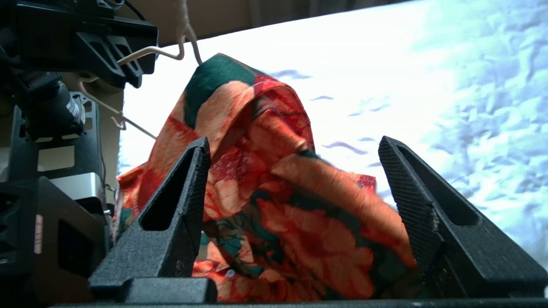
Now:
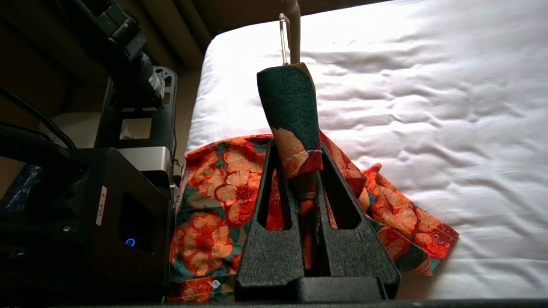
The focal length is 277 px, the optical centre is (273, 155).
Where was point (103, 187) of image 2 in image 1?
[38, 216]
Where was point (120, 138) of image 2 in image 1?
[39, 170]
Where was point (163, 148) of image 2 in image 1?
[92, 174]
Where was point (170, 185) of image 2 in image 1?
[104, 211]
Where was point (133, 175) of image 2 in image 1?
[66, 202]
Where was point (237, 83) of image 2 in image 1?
[163, 103]
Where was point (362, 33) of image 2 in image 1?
[274, 50]
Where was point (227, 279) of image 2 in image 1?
hidden
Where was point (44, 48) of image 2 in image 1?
out of view
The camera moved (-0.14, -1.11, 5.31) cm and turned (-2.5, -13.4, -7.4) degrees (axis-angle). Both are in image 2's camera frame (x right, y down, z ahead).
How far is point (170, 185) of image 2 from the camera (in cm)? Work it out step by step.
Match in image 1: (104, 211)
Lens distortion: small
Corrected for the turn = (104, 211) rotated by (2.5, 13.4, 7.4) degrees = (179, 178)
Parallax in x = 179 - 170 = 9 px, too small to triangulate
Depth ≈ 55.6 cm
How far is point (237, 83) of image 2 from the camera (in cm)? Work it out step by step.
Match in image 1: (163, 103)
Lens distortion: small
Corrected for the turn = (163, 103) rotated by (2.5, 13.4, 7.4) degrees = (240, 85)
Parallax in x = 240 - 237 = 3 px, too small to triangulate
Depth ≈ 61.4 cm
